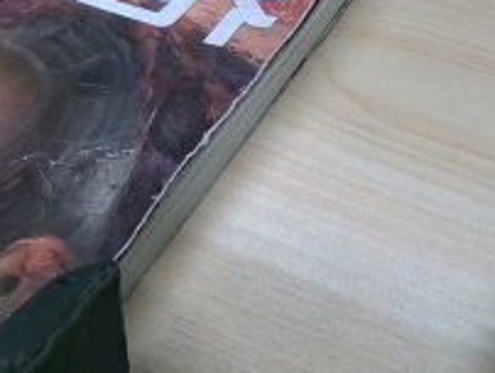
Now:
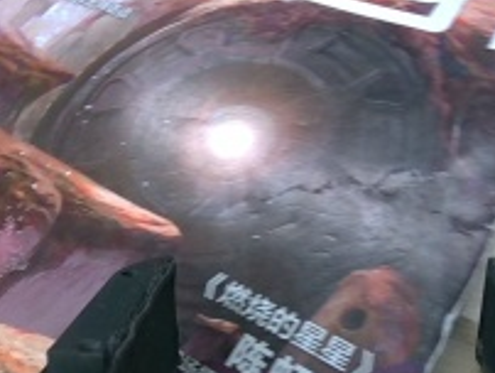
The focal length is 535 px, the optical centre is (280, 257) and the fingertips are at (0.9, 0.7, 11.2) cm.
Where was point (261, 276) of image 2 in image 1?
out of view
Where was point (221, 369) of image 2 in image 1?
out of view
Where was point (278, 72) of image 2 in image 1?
[4, 54]
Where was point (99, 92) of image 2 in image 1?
out of view
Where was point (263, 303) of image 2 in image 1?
out of view
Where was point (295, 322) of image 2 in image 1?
out of view
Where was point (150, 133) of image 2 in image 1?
out of view
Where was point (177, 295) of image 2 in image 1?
out of view
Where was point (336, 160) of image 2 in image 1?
[35, 137]
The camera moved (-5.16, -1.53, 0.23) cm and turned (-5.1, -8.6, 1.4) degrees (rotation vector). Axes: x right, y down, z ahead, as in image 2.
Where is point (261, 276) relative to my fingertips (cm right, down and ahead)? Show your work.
Match in image 1: out of view, so can't triangulate
Estimated depth: about 11.6 cm
Right of the camera = (x - centre x) * depth / focal length = (261 - 280) * 11.6 / 535 = -0.4 cm
Down from the camera = (y - centre y) * depth / focal length = (276 - 257) * 11.6 / 535 = 0.4 cm
Offset = (right, down, depth) - fingertips = (-0.4, 0.4, 11.6) - (0.9, 0.7, 11.2) = (-1.3, -0.3, 0.4) cm
Between the fingers? yes
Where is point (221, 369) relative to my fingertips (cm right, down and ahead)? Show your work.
Match in image 1: out of view, so can't triangulate
Estimated depth: about 10.9 cm
Right of the camera = (x - centre x) * depth / focal length = (221 - 280) * 10.9 / 535 = -1.2 cm
Down from the camera = (y - centre y) * depth / focal length = (369 - 257) * 10.9 / 535 = 2.3 cm
Offset = (right, down, depth) - fingertips = (-1.2, 2.3, 10.9) - (0.9, 0.7, 11.2) = (-2.1, 1.6, -0.3) cm
Between the fingers? maybe
